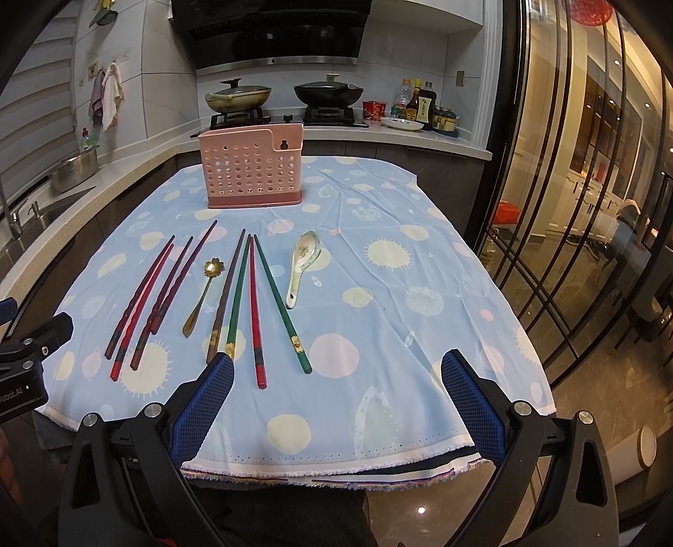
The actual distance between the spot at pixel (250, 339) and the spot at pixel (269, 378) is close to 4.9 centimeters.
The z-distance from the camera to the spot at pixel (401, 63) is 106.5 centimeters.
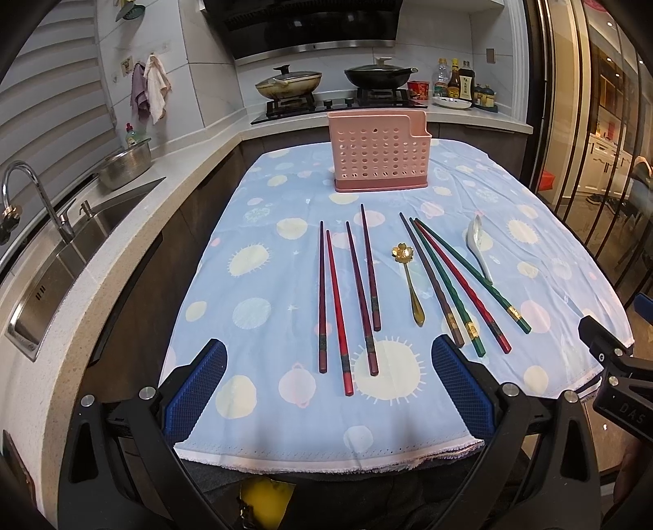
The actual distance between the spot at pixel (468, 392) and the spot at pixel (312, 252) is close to 28.8 centimeters.
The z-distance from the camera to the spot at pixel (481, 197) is 41.3 centimeters.
